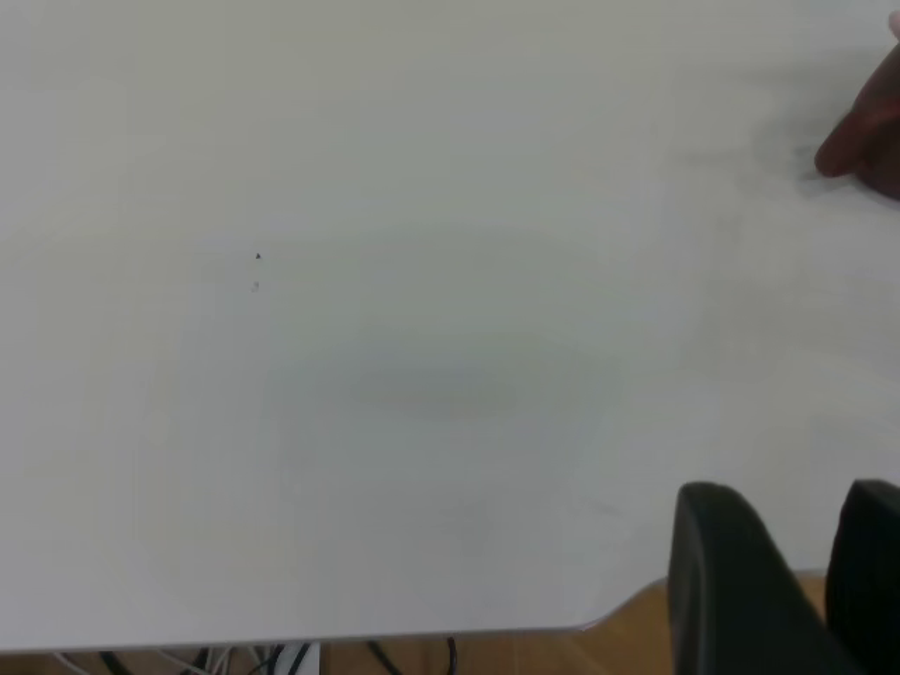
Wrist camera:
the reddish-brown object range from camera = 0.53 metres
